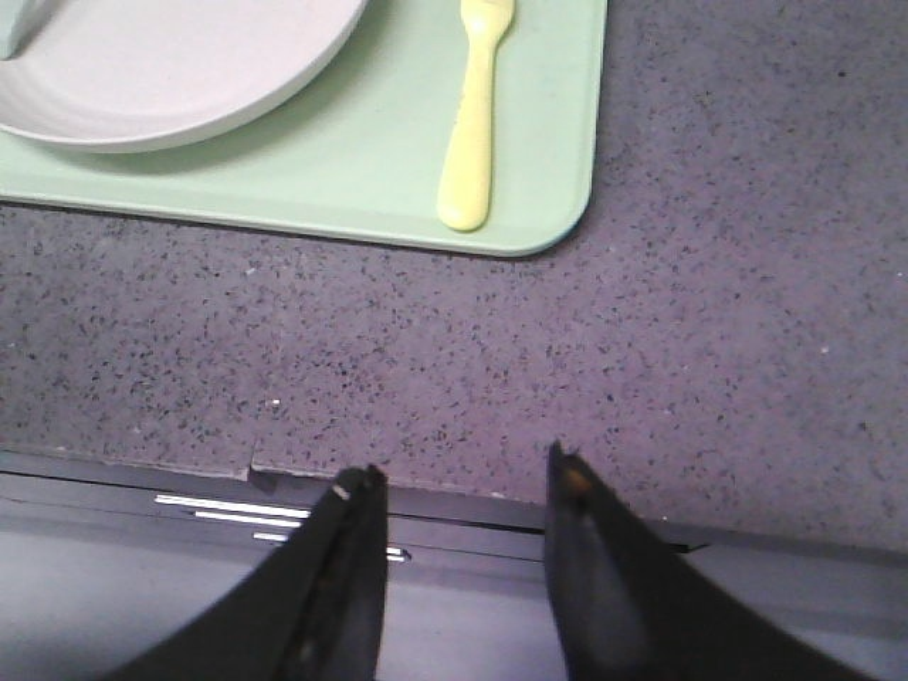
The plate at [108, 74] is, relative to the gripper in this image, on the left.
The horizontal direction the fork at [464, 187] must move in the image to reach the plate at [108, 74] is left.
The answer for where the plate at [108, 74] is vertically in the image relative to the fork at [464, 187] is up.
